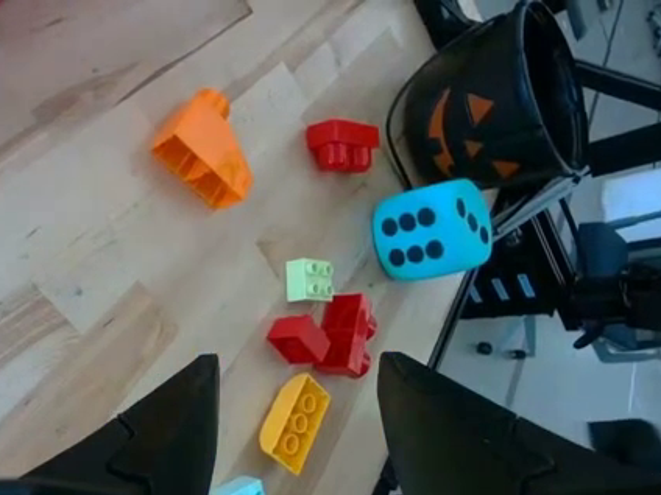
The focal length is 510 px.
Operator: Which one's closer to my fingers, the teal dotted die or the black round bucket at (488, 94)?
Robot: The teal dotted die sits closer.
Operator: Check: the orange wedge lies to the left of the end effector? (yes/no)
Robot: yes
Operator: After going 10 centimeters forward, am I still short of the orange wedge? (yes/no)
Robot: yes
Operator: On the wrist camera, does the arm need to shift up or down to be pointed dead at the orange wedge?
Robot: Shift up, then it points at the orange wedge.
